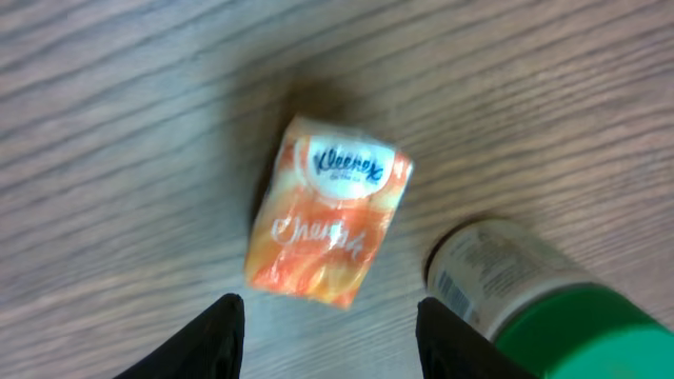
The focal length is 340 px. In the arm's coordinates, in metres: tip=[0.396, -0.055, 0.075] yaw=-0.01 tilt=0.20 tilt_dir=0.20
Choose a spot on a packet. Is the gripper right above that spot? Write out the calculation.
Packet: pixel (342, 173)
Going straight down, the gripper lands at: (312, 233)
Error right in the picture ≈ 0.013 m
Error up in the picture ≈ 0.025 m
Picture right, in the arm's axes = (cos(yaw), sin(yaw)) = (cos(-0.01), sin(-0.01)) = (1.000, -0.010)
Picture up, in the arm's axes = (-sin(yaw), cos(yaw)) = (0.010, 1.000)
Move = error right · picture right + error up · picture up = 0.013 · (1.000, -0.010) + 0.025 · (0.010, 1.000) = (0.013, 0.025) m
Target = tip + move = (0.396, -0.055) + (0.013, 0.025) = (0.409, -0.030) m
Length of the move = √(0.013² + 0.025²) = 0.028 m
Lined up (within 0.02 m)? 0.028 ≥ 0.02, so no
